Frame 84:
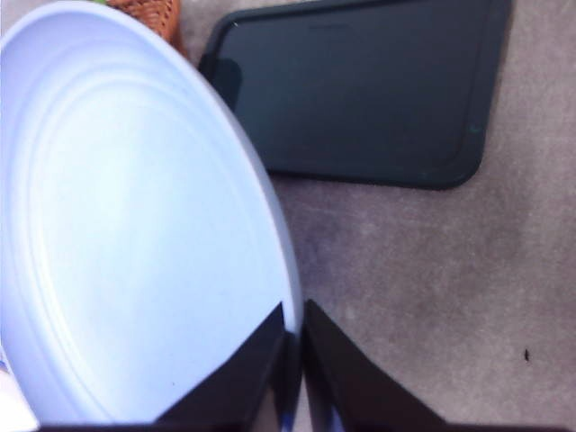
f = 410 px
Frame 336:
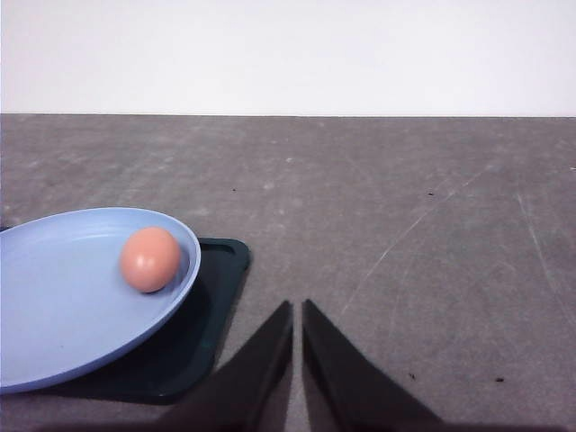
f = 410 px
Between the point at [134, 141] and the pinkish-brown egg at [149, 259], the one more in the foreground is the pinkish-brown egg at [149, 259].
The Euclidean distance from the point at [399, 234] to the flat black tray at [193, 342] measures 21.3 centimetres.
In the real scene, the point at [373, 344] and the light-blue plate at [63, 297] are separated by 23.3 centimetres, point to point.
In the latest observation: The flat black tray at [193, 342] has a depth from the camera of 27.6 centimetres.
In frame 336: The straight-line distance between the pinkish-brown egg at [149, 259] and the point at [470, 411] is 22.7 centimetres.
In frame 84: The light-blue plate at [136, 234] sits 17.2 centimetres from the camera.
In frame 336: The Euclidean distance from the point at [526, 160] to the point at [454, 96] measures 19.0 centimetres.
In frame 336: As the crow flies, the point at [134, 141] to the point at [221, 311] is 41.3 centimetres.
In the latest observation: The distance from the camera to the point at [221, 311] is 29.5 centimetres.
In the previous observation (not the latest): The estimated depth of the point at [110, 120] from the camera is 16.3 centimetres.
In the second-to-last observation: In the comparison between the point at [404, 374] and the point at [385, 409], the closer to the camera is the point at [385, 409].
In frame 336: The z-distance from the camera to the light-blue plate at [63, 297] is 31.1 centimetres.
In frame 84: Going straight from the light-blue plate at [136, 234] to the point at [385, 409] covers 13.4 centimetres.
